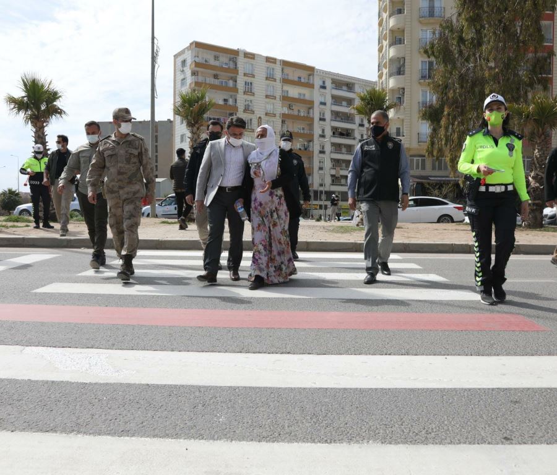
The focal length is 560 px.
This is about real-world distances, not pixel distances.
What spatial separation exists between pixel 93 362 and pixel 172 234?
29.7ft

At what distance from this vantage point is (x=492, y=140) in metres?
5.67

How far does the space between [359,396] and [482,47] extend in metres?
24.7

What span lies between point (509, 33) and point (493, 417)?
916 inches

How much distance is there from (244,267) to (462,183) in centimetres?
519

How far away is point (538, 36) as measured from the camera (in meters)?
22.3

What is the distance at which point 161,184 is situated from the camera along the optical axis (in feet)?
225

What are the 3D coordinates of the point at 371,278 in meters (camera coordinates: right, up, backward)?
(1.13, -0.49, -6.82)

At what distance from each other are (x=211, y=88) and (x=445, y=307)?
7182 cm

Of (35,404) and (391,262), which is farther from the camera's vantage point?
(391,262)

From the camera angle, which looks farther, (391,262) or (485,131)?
(391,262)

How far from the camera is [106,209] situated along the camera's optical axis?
25.3 feet

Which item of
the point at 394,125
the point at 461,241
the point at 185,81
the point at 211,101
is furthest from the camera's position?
the point at 185,81

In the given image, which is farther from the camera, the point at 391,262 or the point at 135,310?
the point at 391,262

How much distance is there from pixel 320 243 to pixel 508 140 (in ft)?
19.5

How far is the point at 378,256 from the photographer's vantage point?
7.39 metres

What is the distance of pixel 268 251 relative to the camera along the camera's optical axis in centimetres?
667

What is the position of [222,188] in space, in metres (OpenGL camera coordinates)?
(-0.67, 0.59, -6.69)

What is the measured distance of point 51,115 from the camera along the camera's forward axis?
23625 millimetres

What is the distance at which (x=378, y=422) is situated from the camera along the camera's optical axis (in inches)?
107

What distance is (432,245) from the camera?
11281 millimetres

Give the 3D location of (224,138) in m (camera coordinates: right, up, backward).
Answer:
(-0.65, 1.20, -6.82)

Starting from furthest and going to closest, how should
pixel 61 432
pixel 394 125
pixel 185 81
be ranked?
pixel 185 81 → pixel 394 125 → pixel 61 432
